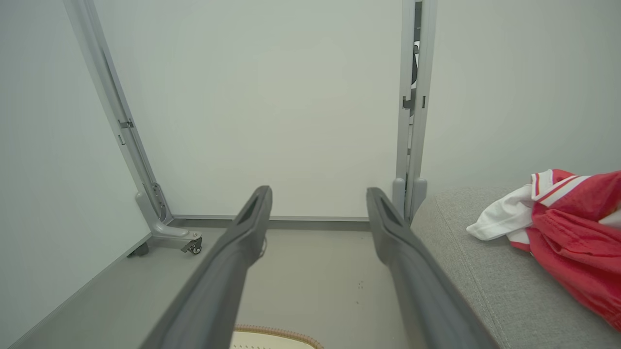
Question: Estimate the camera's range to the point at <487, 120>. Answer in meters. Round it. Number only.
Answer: 0.67

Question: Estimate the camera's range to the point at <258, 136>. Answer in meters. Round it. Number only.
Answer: 0.82

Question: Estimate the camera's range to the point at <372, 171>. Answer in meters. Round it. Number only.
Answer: 0.81

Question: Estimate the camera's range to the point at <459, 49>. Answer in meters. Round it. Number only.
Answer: 0.62

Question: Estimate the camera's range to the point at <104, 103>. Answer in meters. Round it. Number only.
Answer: 0.74

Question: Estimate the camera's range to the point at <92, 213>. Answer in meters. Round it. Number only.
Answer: 0.72

